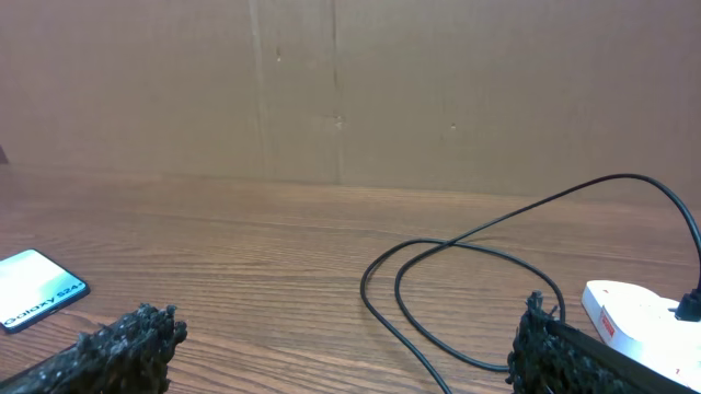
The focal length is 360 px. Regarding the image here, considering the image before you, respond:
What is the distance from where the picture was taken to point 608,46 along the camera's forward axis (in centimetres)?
48.3

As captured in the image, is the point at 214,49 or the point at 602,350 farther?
the point at 214,49

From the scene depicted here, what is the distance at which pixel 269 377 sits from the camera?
0.295 m

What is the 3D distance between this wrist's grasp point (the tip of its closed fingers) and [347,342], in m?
0.252

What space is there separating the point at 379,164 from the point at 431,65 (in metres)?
0.183

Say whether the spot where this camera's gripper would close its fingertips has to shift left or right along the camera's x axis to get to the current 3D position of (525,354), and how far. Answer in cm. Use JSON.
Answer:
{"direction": "right", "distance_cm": 4.6}

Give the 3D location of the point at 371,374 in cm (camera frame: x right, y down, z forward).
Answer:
(2.0, 14.9, 29.4)

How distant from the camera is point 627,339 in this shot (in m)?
0.260

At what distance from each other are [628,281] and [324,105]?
0.483 metres

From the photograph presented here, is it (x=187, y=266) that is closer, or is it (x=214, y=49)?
(x=187, y=266)

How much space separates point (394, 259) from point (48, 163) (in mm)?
845

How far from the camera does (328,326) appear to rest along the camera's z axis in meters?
0.343

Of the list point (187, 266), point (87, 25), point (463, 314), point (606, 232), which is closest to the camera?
point (463, 314)

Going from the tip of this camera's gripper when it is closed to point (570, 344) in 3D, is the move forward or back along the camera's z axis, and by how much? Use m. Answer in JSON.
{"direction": "back", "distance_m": 0.021}

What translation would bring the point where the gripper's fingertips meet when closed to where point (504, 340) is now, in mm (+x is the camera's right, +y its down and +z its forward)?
(142, 97, 225)

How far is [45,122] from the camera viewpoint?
0.762m

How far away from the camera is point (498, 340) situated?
32.0 centimetres

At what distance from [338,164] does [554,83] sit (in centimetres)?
36.1

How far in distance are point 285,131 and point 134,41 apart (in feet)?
1.061

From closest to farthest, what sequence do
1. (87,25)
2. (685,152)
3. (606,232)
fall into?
(606,232), (685,152), (87,25)

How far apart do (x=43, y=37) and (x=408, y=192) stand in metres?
0.759

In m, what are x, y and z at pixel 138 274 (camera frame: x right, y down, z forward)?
(-0.254, 0.096, 0.430)

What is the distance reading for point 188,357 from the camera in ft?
1.034

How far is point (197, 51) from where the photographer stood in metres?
0.624

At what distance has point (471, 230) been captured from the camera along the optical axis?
1.631 feet

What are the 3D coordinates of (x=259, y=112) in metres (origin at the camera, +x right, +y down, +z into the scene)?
(-0.160, -0.151, 0.642)

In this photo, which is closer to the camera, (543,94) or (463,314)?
(463,314)
